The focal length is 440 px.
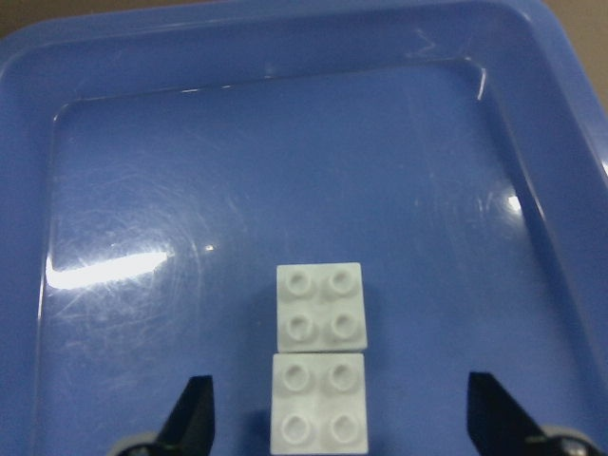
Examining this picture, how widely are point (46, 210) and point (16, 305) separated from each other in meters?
0.045

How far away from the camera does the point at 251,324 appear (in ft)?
0.587

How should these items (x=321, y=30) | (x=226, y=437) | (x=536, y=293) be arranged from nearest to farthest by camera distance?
(x=226, y=437) < (x=536, y=293) < (x=321, y=30)

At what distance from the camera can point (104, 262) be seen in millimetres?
188

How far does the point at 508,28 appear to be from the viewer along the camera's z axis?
212 mm

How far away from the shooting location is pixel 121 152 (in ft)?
0.684

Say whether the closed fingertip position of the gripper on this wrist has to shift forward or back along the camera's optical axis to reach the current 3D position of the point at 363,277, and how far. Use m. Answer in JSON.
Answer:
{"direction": "forward", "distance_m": 0.027}

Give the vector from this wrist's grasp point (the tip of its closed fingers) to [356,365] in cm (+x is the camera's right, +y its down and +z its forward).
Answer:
(0.6, -0.9, -0.5)

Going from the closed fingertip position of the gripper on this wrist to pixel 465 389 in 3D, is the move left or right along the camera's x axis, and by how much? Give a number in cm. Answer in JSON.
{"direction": "right", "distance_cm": 5.0}

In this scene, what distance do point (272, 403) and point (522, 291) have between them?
0.113 m

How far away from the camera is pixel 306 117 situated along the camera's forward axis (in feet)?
0.714

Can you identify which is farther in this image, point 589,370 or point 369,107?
point 369,107

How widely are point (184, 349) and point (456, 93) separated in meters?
0.177

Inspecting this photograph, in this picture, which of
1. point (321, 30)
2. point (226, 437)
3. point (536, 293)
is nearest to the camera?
point (226, 437)

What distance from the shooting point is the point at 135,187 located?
0.661 feet

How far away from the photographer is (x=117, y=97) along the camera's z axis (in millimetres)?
220

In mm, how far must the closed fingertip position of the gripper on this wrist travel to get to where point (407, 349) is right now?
34

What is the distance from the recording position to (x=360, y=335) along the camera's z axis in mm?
158

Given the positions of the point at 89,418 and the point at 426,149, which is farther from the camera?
the point at 426,149

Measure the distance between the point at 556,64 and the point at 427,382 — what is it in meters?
0.149

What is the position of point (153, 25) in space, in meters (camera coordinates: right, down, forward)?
(-0.069, -0.092, 0.199)

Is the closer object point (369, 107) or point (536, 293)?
point (536, 293)

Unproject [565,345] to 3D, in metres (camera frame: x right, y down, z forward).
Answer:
(0.105, 0.047, 0.177)

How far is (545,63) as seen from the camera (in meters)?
0.197

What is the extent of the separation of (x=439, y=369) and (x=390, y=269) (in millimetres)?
44

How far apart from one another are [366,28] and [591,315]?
0.162 metres

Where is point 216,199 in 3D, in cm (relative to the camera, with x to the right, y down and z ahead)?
(-4.1, -1.3, 20.0)
